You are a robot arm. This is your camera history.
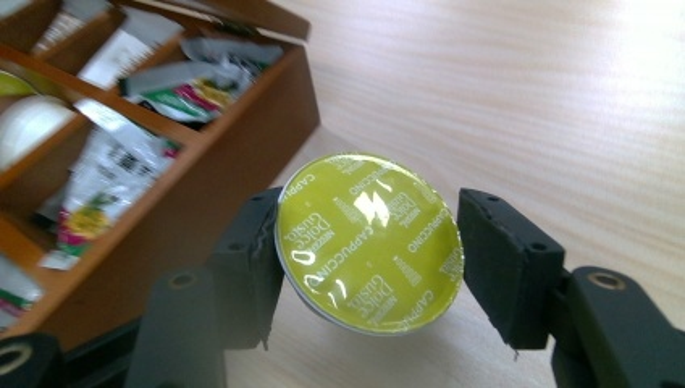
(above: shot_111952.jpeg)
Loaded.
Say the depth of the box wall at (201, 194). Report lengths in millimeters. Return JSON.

{"value_mm": 140}

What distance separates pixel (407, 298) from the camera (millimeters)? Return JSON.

{"value_mm": 81}

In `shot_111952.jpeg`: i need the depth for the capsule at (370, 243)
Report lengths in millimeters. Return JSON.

{"value_mm": 86}

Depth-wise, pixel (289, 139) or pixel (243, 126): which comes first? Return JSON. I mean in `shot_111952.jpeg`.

{"value": "pixel (243, 126)"}

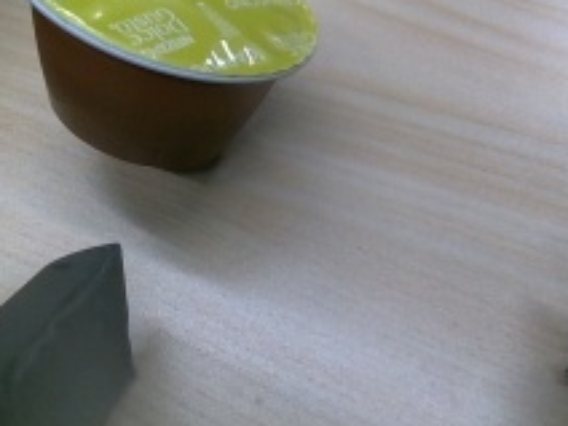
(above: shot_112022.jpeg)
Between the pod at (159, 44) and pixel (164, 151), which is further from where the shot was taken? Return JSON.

{"value": "pixel (164, 151)"}

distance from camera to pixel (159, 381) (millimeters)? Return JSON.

{"value_mm": 103}

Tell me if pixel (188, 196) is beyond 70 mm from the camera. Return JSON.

{"value": true}

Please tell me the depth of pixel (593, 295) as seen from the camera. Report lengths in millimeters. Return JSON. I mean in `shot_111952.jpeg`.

{"value_mm": 60}

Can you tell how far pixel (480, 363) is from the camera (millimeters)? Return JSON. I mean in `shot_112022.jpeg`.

{"value_mm": 102}

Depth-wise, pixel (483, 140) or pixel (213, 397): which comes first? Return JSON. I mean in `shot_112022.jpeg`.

{"value": "pixel (213, 397)"}

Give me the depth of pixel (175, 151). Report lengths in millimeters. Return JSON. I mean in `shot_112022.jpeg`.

{"value_mm": 111}

